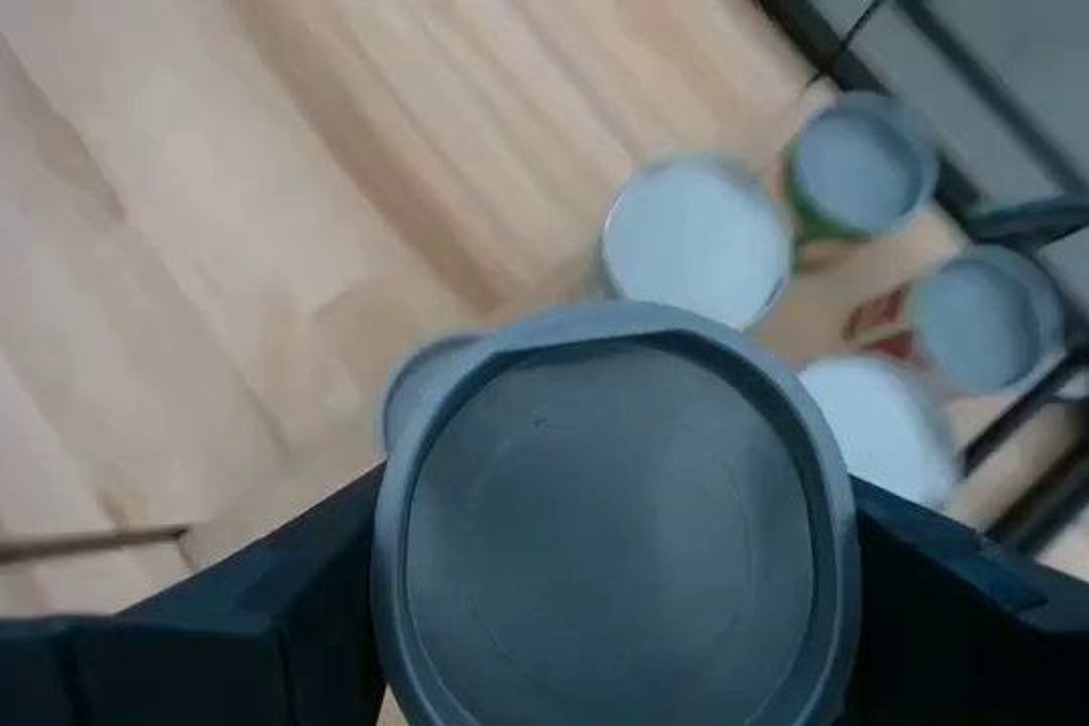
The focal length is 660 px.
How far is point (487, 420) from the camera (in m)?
0.09
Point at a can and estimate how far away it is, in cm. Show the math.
Position in the image: (966, 323)
Edges: (930, 272), (988, 391)
Span in the image = sqrt((988 - 930)^2 + (391 - 272)^2) = 132 px
Actual span ≈ 5.7 cm
Distance from the camera = focal length * actual span / span in the image = 660 * 5.7 / 132 = 28.5 cm
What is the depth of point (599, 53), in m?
0.40
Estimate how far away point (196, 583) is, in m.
0.07
